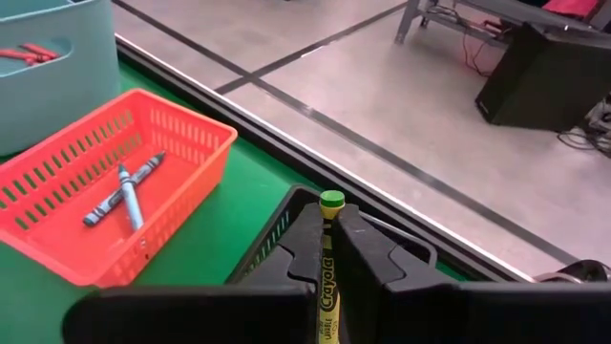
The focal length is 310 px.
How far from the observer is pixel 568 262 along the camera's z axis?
134.8 cm

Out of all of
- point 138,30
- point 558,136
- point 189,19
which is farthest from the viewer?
point 189,19

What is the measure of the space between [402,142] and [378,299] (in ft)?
5.847

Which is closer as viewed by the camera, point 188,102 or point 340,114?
point 188,102

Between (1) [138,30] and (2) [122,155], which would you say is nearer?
(2) [122,155]

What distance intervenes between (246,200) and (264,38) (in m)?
2.344

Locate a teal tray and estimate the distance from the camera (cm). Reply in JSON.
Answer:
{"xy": [48, 66], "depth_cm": 25.3}

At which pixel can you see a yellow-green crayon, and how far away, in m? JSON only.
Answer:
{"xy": [328, 277], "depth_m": 0.101}

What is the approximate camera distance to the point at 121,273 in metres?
0.191

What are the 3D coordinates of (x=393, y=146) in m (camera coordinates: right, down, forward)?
(0.497, -0.125, 1.720)

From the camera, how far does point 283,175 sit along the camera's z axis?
0.313 meters

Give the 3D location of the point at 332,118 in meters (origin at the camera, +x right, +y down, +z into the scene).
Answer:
(0.168, -0.299, 1.817)

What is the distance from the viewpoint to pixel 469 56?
257.5cm

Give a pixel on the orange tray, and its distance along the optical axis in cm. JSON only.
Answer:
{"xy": [124, 124], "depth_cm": 27.9}

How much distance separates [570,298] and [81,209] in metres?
0.302

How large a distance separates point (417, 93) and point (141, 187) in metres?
2.165

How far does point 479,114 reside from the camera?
2091 mm

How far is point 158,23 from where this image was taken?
7.639 feet

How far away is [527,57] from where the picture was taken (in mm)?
1745

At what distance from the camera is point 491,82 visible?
2028 mm
